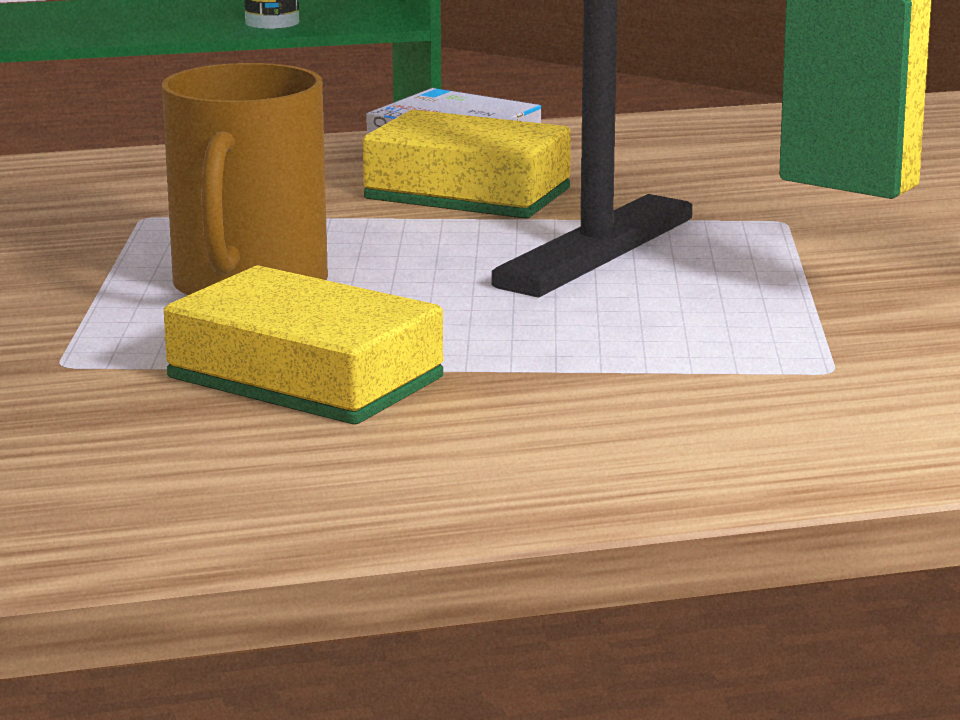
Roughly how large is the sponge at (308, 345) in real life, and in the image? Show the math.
Physical size ≈ 13.1 cm
Edge pixels: (164, 314), (442, 374)
Size in the image = √((442 - 164)² + (374 - 314)²) = 284 px
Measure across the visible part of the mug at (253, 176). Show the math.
Physical size ≈ 8.0 cm
Edge pixels: (167, 181), (324, 172)
Size in the image = √((324 - 167)² + (181 - 172)²) = 157 px
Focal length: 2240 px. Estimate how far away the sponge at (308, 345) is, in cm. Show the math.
Depth = focal length × physical size / size in the image = 2240 × 13.1 / 284 = 103.3 cm
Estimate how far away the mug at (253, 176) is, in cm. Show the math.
Depth = focal length × physical size / size in the image = 2240 × 8.0 / 157 = 114.1 cm
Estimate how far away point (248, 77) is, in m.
1.182
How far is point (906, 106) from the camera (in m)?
1.067
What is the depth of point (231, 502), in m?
0.919
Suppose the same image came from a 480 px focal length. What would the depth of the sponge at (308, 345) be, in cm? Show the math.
Depth = focal length × physical size / size in the image = 480 × 13.1 / 284 = 22.1 cm
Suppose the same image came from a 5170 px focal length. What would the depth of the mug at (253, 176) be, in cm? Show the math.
Depth = focal length × physical size / size in the image = 5170 × 8.0 / 157 = 263.4 cm
